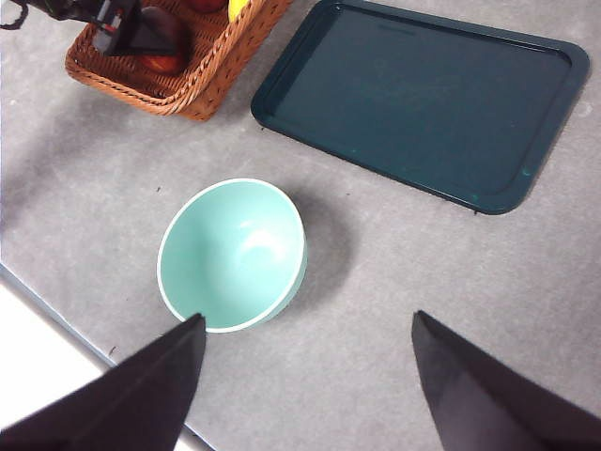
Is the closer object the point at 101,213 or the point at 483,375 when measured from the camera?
the point at 483,375

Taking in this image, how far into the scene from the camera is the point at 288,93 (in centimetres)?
42.3

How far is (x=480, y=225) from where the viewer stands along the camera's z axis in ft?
1.057

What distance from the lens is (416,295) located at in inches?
12.50

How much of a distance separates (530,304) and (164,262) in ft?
0.915

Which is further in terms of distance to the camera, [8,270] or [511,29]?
[8,270]

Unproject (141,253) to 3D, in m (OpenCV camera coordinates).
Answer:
(-0.160, 0.028, 0.409)

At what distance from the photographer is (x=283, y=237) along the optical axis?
369mm

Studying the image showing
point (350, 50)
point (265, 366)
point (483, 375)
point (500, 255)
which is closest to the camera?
point (483, 375)

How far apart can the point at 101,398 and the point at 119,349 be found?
33.3 centimetres

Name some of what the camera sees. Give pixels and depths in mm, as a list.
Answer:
- dark tray (423, 104): 371 mm

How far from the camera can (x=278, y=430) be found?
0.311 m

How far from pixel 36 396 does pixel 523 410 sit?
43.8cm

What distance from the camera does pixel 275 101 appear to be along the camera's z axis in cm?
42.4

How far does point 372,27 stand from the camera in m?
0.420

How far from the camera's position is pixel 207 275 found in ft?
1.208

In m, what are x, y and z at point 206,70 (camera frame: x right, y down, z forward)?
(-0.092, -0.138, 0.383)

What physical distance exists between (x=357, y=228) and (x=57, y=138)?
0.387 metres
